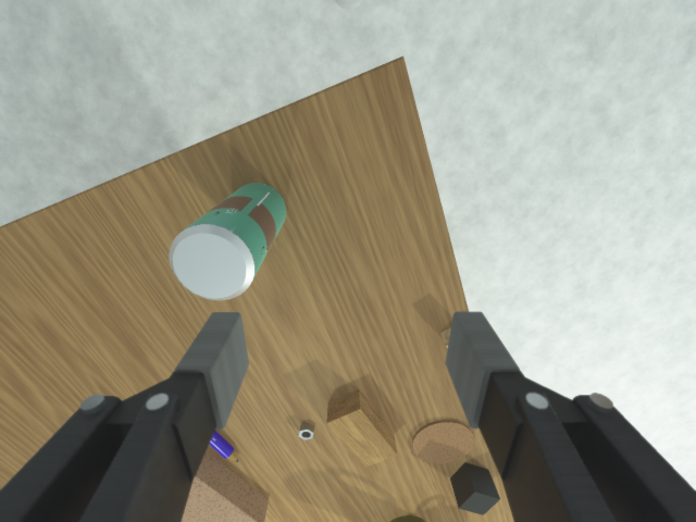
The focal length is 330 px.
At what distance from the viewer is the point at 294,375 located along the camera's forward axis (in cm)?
41.6

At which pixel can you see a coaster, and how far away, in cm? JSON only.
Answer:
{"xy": [443, 442], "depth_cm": 46.5}

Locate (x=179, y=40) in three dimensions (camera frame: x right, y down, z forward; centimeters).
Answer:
(-45.7, -59.9, 88.6)

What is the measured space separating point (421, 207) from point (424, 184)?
0.074 feet

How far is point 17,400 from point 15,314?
0.145 metres

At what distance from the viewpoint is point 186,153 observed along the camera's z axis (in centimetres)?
30.1

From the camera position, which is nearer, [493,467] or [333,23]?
[493,467]

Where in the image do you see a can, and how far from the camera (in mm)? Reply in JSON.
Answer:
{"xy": [228, 243], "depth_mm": 195}

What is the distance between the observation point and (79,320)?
0.377 m

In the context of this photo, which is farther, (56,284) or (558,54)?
(558,54)

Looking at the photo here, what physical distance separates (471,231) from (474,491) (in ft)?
2.733

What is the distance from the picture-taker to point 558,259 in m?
1.174

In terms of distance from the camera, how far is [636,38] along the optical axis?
35.26 inches

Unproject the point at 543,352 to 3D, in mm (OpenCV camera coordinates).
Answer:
(812, 382, 1354)

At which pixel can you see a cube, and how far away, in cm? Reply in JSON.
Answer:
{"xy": [474, 488], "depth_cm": 45.6}

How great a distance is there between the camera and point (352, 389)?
427mm

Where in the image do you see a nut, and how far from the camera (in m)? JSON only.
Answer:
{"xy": [306, 431], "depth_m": 0.444}

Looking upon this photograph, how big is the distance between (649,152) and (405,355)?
3.828 feet

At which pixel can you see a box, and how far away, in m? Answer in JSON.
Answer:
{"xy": [222, 496], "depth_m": 0.458}

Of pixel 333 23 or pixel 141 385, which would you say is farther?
pixel 333 23

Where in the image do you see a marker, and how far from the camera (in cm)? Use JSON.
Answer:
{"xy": [223, 447], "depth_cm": 45.1}

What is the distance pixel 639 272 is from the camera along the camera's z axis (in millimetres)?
1200

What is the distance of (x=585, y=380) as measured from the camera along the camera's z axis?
1.420m
